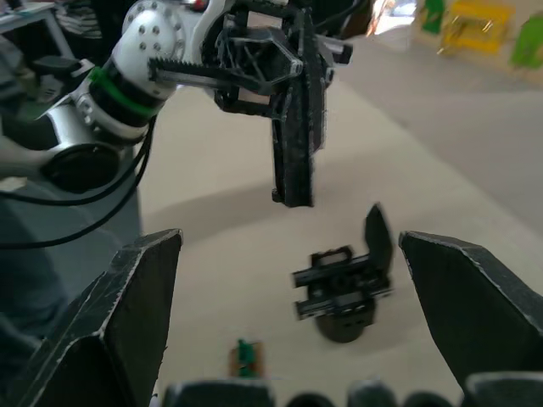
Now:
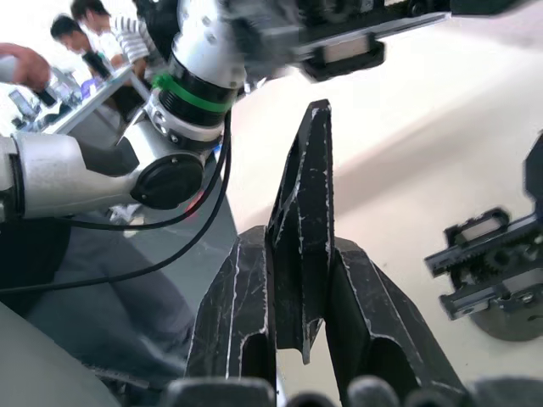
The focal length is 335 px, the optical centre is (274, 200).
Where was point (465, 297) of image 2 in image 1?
[312, 304]
